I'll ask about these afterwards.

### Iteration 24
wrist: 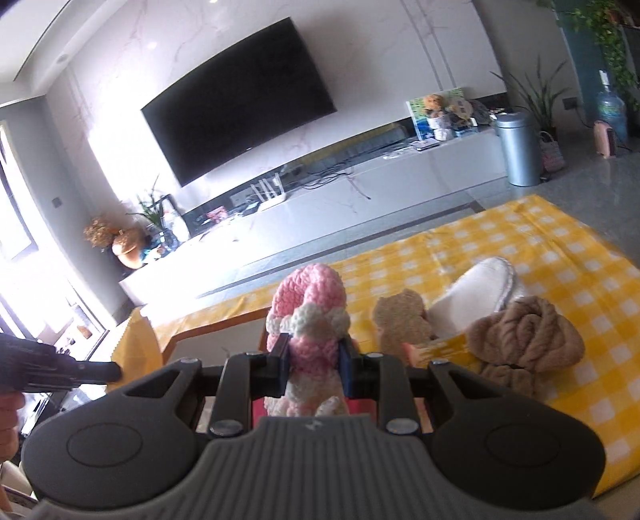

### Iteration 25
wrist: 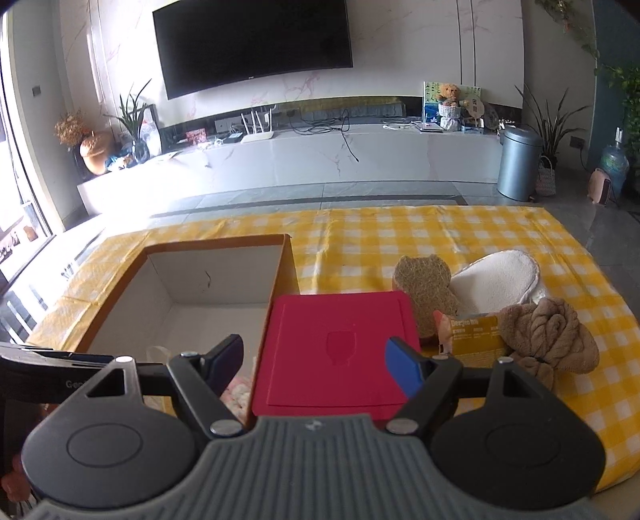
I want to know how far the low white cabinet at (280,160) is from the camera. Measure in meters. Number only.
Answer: 1.645
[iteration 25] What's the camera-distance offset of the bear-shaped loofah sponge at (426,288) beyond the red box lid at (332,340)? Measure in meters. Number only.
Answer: 0.126
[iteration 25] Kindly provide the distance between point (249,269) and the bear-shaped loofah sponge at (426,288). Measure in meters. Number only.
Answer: 0.220
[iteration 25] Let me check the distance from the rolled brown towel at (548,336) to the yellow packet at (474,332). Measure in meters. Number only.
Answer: 0.087
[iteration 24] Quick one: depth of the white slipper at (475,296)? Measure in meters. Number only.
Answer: 0.349
